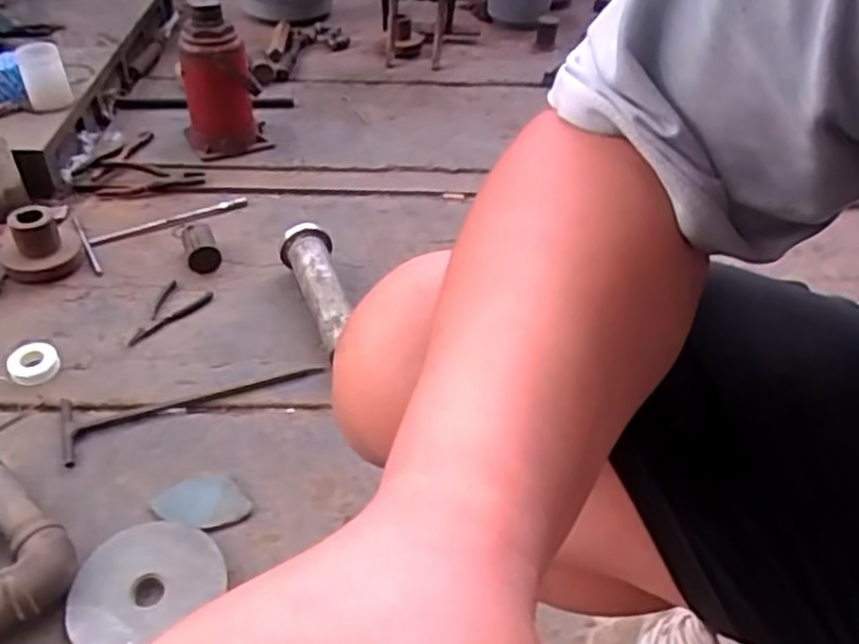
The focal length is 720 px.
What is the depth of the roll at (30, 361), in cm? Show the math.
Opposite edges: (5, 363), (61, 363)
Physical size ≈ 7.8 cm
Apparent size = 61 − 5 = 56 px
Depth = focal length × physical size ÷ apparent size = 720 × 7.8 ÷ 56 = 100.3 cm
